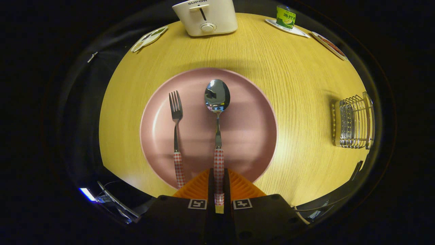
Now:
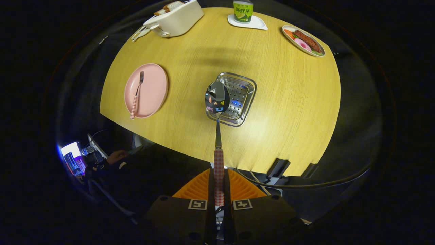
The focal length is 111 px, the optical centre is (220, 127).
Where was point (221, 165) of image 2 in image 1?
on the gripper
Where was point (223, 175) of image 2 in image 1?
on the gripper
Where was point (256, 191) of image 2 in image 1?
on the gripper
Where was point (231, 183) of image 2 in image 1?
on the gripper
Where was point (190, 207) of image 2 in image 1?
on the gripper
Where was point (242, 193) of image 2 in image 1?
on the gripper
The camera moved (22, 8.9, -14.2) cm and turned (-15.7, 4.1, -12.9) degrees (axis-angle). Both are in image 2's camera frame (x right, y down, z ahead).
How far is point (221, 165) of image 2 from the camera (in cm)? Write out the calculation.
Match in image 1: it moves with the camera, so can't triangulate
Depth by eye ≈ 12.9 cm
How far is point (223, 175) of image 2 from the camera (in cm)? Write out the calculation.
Match in image 1: it moves with the camera, so can't triangulate
Depth by eye ≈ 12.1 cm
